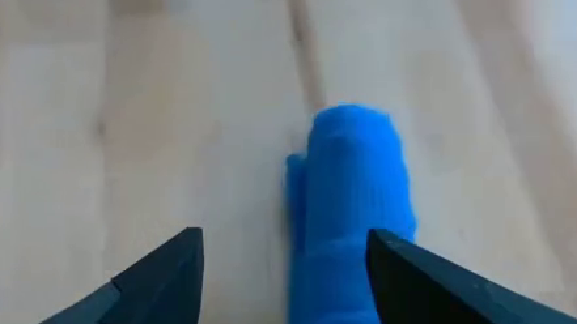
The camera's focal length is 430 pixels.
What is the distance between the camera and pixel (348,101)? Approx. 19.5 centimetres
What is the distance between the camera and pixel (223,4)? Approx. 20.9 centimetres
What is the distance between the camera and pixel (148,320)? Approx. 6.3 centimetres
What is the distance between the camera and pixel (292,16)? Approx. 21.1 centimetres
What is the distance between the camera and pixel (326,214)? Approx. 14.5 centimetres
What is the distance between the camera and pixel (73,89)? Approx. 18.0 centimetres
